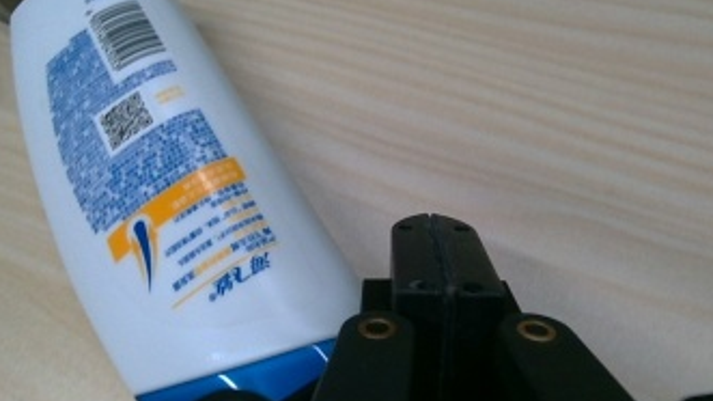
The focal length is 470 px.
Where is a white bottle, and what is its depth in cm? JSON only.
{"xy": [216, 283], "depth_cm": 10.1}
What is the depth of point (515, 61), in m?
0.163
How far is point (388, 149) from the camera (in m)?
0.150
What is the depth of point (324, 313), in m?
0.092
